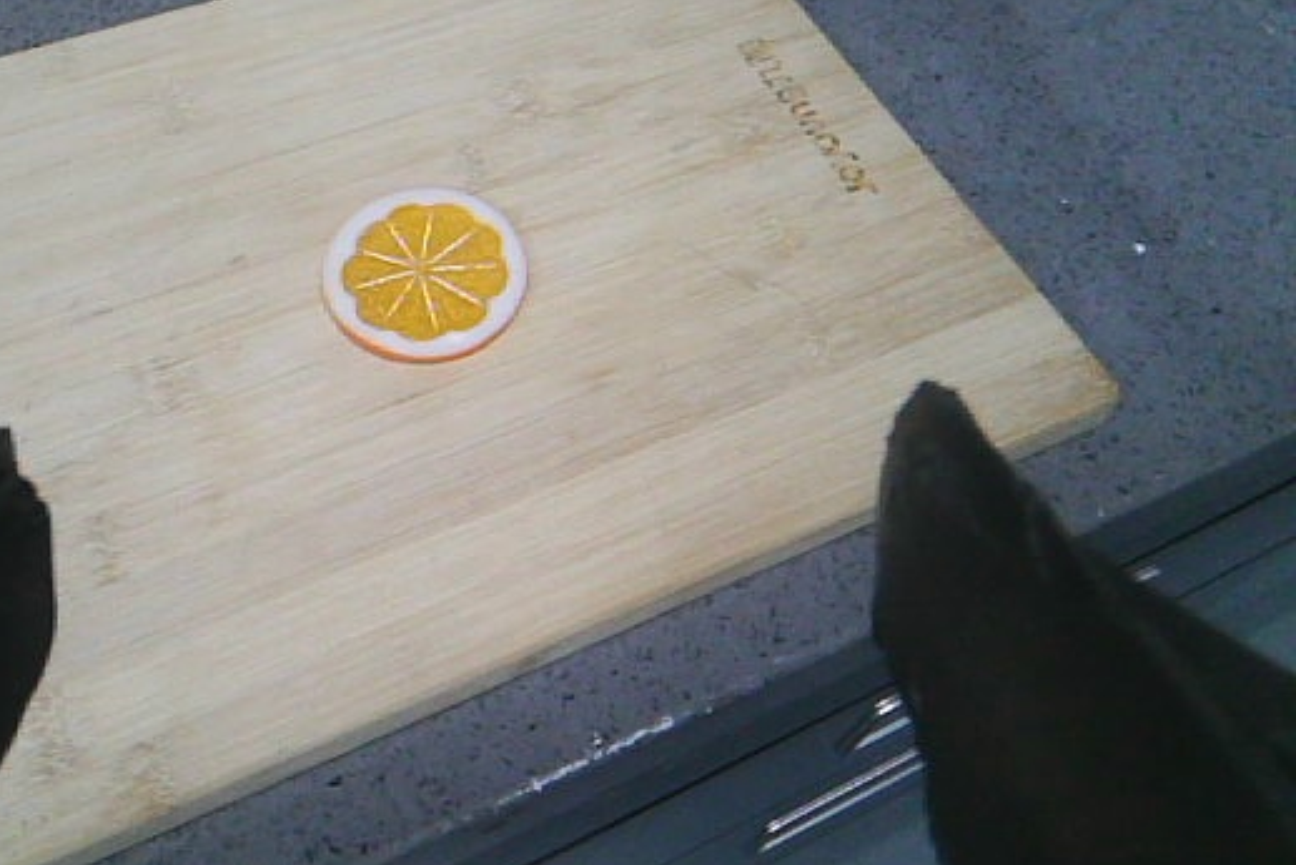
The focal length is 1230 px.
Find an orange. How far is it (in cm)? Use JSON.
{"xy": [424, 279], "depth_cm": 33.9}
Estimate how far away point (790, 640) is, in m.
0.298
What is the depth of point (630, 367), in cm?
32.8
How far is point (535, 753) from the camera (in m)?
0.279
